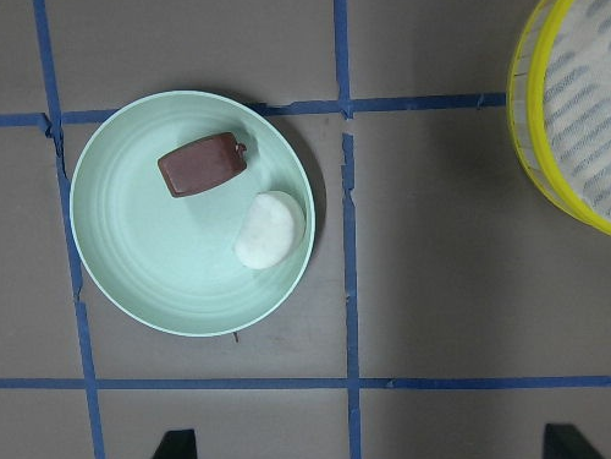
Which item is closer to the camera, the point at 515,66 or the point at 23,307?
the point at 515,66

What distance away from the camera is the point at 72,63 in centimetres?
46.4

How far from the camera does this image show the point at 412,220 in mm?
462

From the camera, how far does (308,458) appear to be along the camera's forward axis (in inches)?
20.23

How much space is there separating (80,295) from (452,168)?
338mm

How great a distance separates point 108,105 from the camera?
1.535 feet

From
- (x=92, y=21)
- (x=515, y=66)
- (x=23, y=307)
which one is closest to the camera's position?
(x=515, y=66)

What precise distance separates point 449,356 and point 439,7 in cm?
28.2

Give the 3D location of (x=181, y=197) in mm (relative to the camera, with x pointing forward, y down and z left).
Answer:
(472, -26, 102)

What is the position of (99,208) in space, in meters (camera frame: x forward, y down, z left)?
(0.469, -0.017, 0.168)

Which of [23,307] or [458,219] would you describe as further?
[23,307]

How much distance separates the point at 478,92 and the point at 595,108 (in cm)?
8.4

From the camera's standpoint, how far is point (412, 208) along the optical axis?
0.460 m

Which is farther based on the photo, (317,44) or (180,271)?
(180,271)

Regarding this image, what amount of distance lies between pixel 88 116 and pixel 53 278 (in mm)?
145

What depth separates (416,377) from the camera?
48.8cm

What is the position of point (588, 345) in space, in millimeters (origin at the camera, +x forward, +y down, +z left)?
(468, 98, -238)

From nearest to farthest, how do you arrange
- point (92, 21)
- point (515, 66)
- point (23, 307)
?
point (515, 66) < point (92, 21) < point (23, 307)

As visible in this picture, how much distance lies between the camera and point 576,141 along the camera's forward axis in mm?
411

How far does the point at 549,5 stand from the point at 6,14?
41.2cm

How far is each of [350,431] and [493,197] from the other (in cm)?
24.0

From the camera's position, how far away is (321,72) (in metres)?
0.446

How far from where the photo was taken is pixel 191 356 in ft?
1.656
